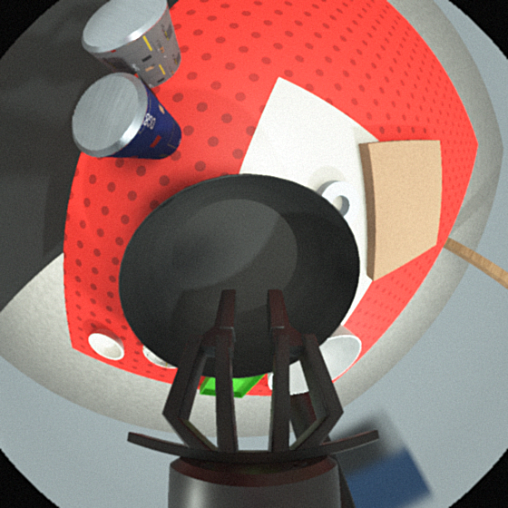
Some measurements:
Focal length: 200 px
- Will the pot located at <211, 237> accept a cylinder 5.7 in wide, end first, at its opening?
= Yes.
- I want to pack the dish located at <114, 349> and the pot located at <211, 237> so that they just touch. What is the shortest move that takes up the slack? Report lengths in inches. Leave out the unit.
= 5.9
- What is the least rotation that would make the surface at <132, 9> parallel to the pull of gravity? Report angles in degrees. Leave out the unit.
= 90
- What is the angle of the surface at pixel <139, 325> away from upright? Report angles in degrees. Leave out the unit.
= 2
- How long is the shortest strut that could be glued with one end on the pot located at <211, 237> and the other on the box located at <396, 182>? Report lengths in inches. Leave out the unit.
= 4.1
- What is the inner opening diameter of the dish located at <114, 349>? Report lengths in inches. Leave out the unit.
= 2.6
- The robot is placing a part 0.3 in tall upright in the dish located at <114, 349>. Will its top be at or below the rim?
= Yes.
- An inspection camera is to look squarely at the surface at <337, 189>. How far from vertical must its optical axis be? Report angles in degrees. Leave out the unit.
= 1
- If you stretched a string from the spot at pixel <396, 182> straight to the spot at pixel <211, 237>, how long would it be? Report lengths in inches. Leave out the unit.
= 11.3
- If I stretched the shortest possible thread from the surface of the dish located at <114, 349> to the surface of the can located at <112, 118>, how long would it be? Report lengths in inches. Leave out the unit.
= 11.8
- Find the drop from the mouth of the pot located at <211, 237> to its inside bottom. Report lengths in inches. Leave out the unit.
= 3.9
